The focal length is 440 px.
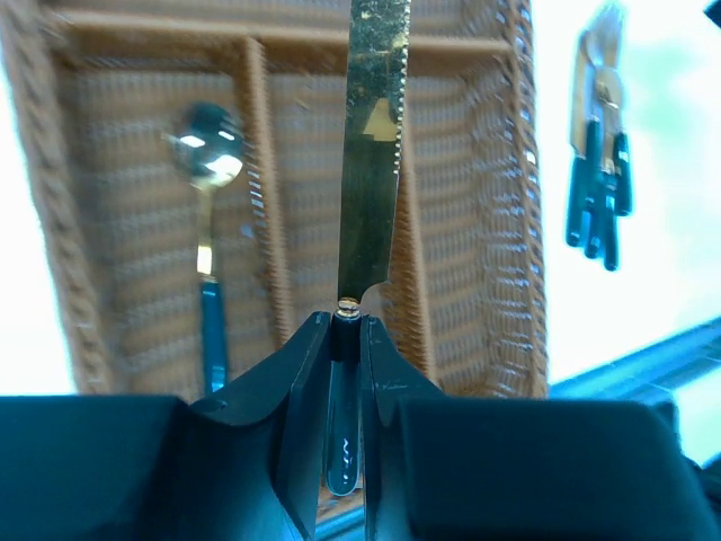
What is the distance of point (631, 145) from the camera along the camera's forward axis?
44.2 centimetres

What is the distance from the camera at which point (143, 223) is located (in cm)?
25.0

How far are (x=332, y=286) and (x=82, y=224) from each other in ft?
0.50

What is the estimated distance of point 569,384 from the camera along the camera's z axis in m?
0.44

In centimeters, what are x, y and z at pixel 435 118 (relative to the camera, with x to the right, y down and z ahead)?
(5.6, -11.5, 32.7)

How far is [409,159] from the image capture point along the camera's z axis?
0.27 m

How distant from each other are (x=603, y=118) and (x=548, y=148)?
0.08 m

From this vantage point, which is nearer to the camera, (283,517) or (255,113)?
(283,517)

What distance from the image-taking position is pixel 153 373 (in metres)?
0.26

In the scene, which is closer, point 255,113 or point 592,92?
point 255,113

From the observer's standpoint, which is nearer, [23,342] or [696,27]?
[23,342]

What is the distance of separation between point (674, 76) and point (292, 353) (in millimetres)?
548

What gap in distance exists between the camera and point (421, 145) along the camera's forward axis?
325 mm

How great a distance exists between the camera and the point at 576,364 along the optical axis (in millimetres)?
437

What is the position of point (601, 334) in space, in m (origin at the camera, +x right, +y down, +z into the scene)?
(0.246, 0.061, 0.450)

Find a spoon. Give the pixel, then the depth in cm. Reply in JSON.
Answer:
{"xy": [205, 158], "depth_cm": 24.6}

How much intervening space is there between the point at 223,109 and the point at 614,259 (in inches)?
15.33

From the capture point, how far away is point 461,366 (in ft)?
1.18

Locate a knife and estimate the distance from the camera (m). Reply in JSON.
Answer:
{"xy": [372, 169], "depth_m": 0.121}
